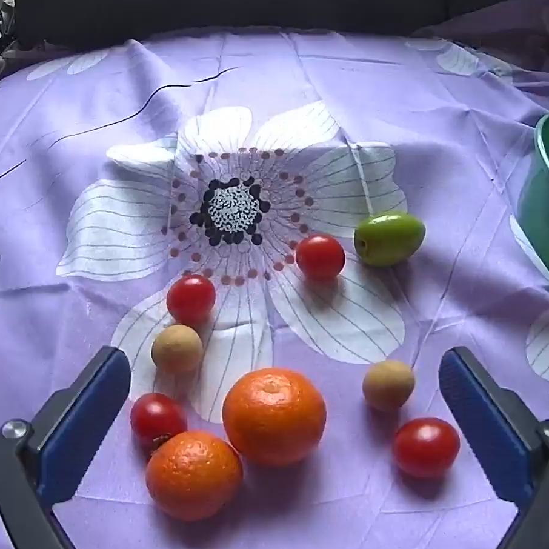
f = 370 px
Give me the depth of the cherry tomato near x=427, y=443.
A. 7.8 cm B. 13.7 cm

B.

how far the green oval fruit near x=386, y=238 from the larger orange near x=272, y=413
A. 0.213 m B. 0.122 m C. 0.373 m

B.

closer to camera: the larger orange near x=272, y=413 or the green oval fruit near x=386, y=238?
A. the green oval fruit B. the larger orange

B.

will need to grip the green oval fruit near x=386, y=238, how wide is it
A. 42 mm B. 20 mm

A.

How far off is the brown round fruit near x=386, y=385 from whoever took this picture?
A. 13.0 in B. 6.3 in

B.

